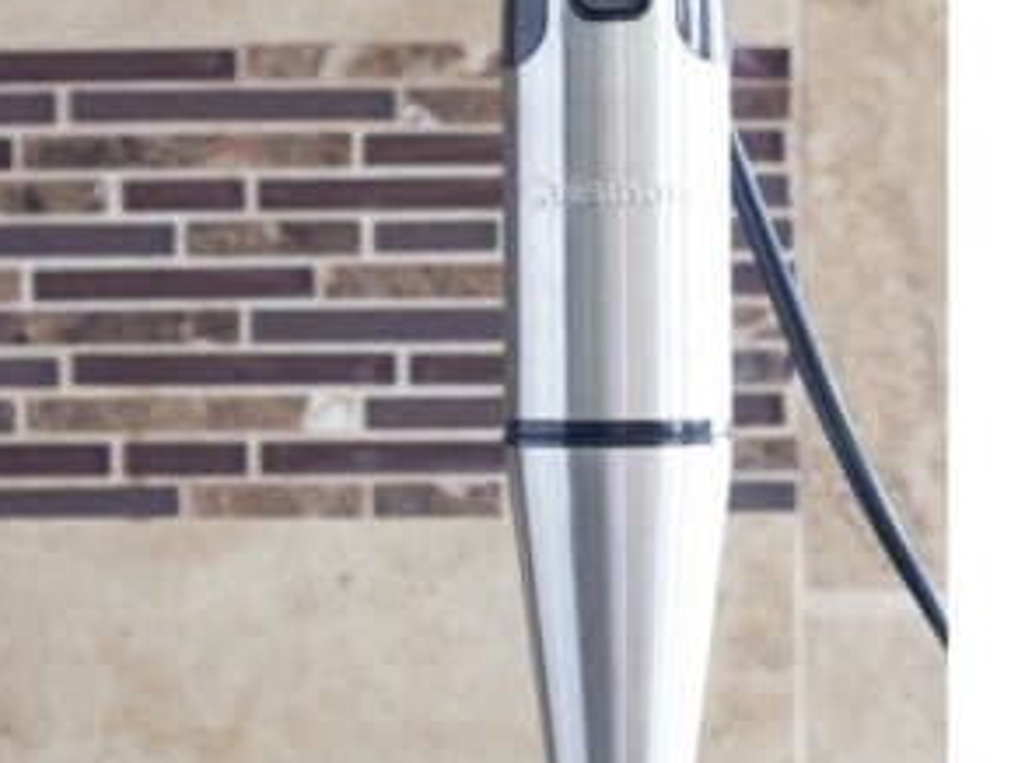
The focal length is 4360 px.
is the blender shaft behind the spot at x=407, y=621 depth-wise no
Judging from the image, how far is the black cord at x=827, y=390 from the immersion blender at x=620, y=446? 0.11m
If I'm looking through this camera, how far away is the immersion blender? 1.10m
